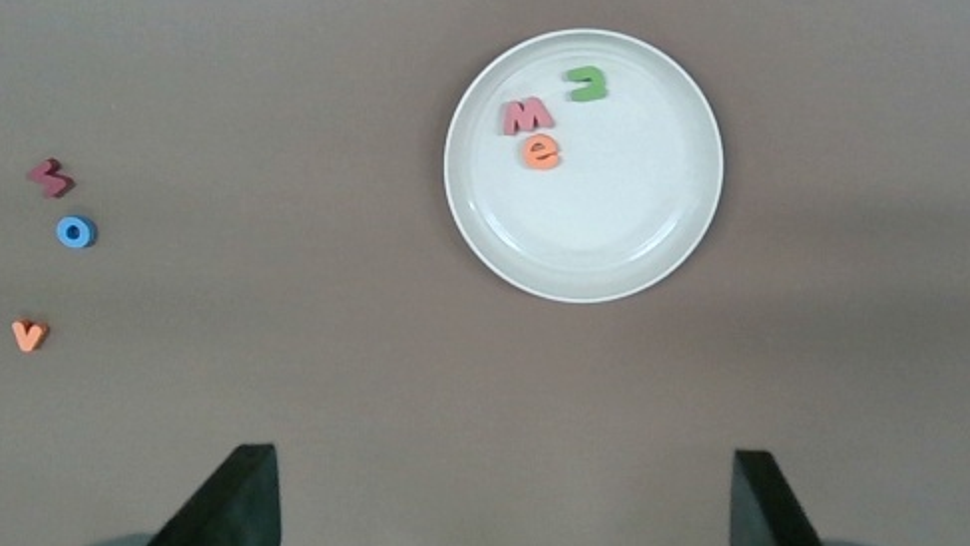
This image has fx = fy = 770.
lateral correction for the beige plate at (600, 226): right: 0.04 m
